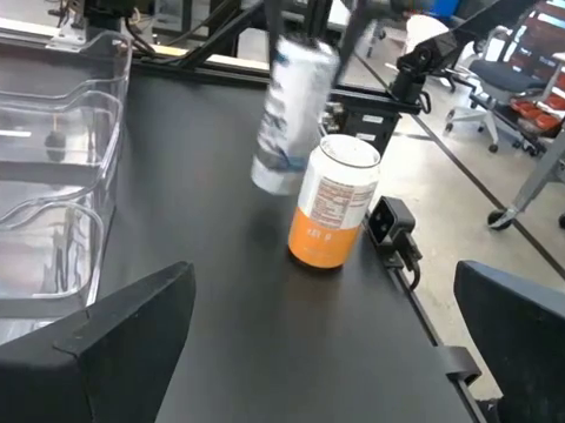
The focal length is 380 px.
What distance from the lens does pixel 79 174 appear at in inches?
16.40

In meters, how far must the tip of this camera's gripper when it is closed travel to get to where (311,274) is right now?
0.266

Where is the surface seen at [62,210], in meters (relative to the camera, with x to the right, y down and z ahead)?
(-0.134, 0.000, 0.235)

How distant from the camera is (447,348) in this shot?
333 mm

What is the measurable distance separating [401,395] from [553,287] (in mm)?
2033

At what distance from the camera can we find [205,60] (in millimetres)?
695

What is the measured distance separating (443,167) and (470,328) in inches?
110.51

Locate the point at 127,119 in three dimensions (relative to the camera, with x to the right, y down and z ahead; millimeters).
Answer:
(-215, -128, 534)

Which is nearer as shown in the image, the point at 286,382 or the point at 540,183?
the point at 286,382

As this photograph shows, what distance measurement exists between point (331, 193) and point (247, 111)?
36.5 centimetres

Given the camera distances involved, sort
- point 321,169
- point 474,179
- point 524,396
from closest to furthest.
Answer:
point 524,396 → point 321,169 → point 474,179

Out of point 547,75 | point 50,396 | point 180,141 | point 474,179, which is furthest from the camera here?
point 547,75

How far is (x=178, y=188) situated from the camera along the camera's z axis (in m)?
0.436

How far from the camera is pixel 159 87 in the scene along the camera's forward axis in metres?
0.640

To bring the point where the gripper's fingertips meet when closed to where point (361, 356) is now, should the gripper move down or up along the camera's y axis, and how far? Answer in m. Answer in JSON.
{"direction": "down", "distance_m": 0.099}

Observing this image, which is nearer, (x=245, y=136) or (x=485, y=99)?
(x=245, y=136)

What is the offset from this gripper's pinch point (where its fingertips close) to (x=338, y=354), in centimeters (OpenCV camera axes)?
(3.3, 9.6, 19.8)

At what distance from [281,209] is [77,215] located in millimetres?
240

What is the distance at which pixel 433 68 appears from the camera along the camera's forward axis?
0.776 meters

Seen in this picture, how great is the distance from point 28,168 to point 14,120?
0.107m

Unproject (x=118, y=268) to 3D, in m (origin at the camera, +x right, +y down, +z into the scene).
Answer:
(-0.141, 0.049, 0.329)

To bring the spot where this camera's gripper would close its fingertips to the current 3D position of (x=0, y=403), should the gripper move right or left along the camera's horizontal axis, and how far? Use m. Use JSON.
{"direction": "left", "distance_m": 0.046}

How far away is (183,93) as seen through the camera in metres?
0.643

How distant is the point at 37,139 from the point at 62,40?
301 millimetres

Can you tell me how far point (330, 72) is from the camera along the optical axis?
1.094 ft

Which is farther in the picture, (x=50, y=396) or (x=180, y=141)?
(x=180, y=141)

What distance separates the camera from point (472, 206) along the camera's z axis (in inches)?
91.49
